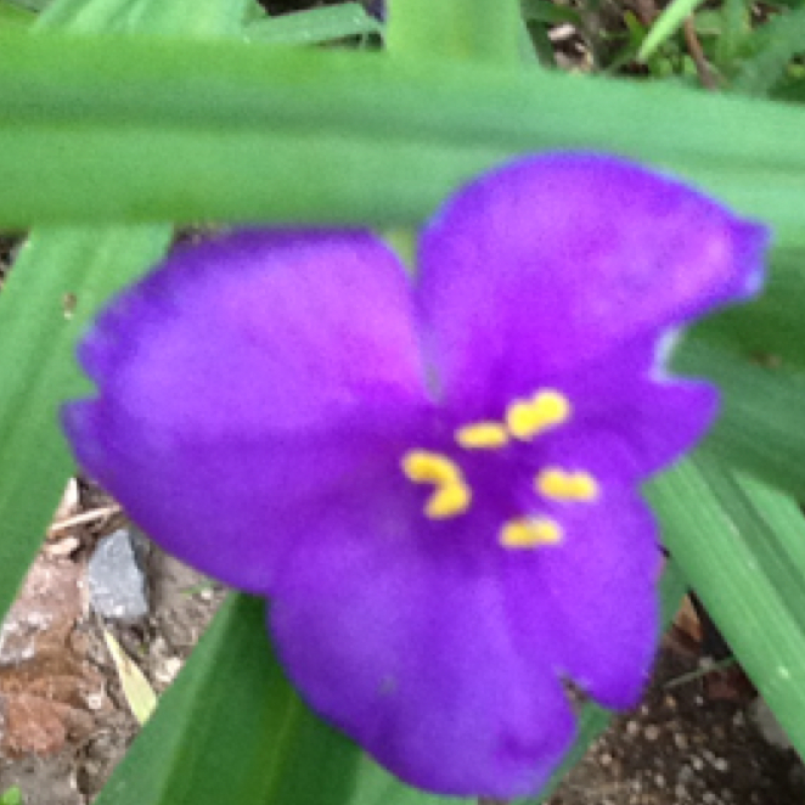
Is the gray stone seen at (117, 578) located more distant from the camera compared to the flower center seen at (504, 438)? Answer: yes
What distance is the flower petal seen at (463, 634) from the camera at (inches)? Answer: Looks like 4.2in.
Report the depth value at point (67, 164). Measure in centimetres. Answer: 10.3cm.
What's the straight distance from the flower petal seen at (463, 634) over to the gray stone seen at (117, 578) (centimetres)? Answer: Around 13.8cm, point to point.
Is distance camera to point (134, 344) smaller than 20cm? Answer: yes
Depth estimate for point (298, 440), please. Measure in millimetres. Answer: I'd estimate 105mm.
